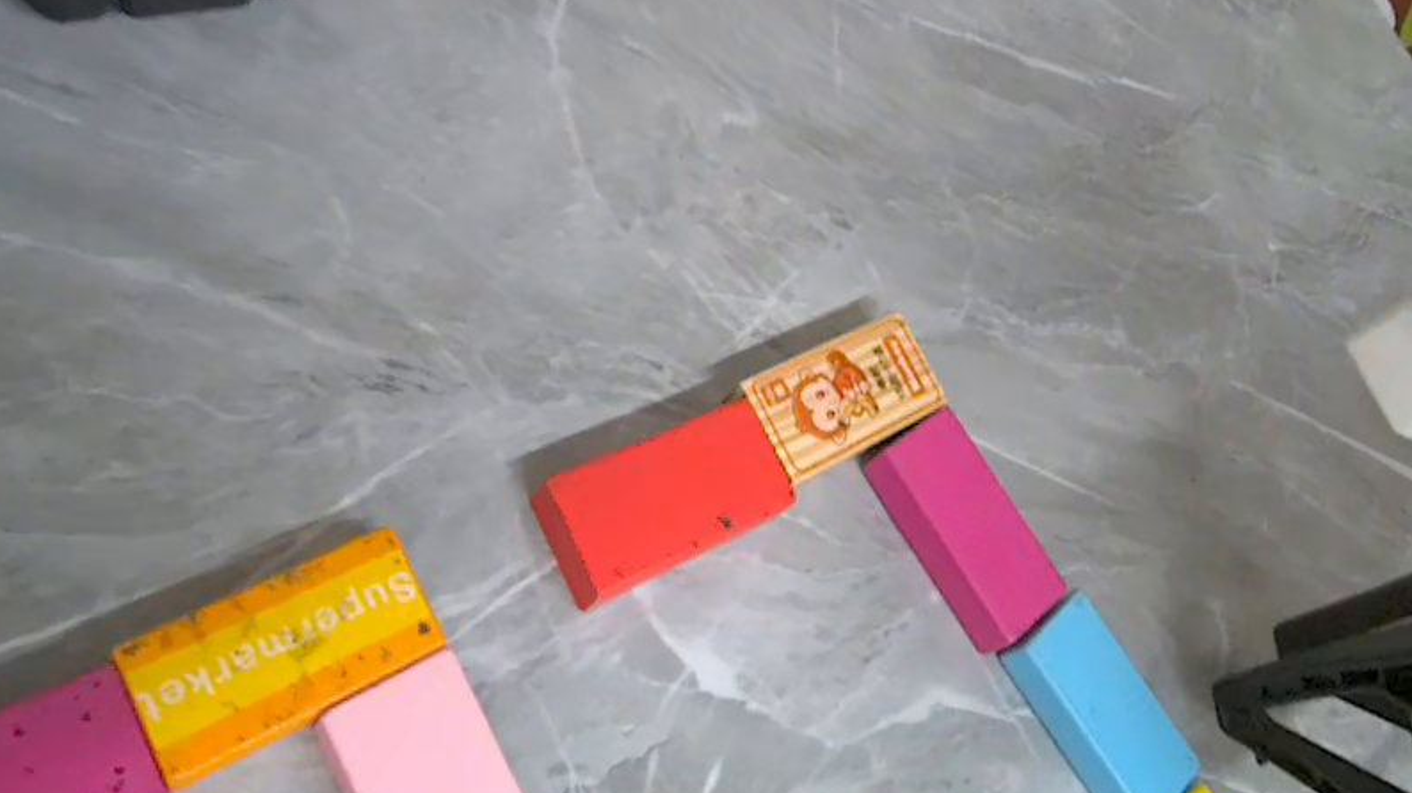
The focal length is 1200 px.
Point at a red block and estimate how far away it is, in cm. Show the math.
Pixel: (692, 488)
Edges: (555, 552), (773, 445)
Span in pixels = √((773 - 555)² + (552 - 445)²) = 243 px
Real span ≈ 6.3 cm
Depth = focal length × real span / span in pixels = 1200 × 6.3 / 243 = 31.1 cm
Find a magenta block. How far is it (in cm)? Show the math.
Pixel: (977, 546)
Edges: (903, 434), (1031, 630)
Span in pixels = √((1031 - 903)² + (630 - 434)²) = 234 px
Real span ≈ 6.2 cm
Depth = focal length × real span / span in pixels = 1200 × 6.2 / 234 = 31.8 cm
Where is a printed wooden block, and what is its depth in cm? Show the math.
Pixel: (240, 672)
Edges: (251, 589), (311, 722)
Span in pixels = √((311 - 251)² + (722 - 589)²) = 146 px
Real span ≈ 2.8 cm
Depth = focal length × real span / span in pixels = 1200 × 2.8 / 146 = 23.0 cm
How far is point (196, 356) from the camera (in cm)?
27.0
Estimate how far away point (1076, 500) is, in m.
0.374
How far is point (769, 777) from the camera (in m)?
0.296
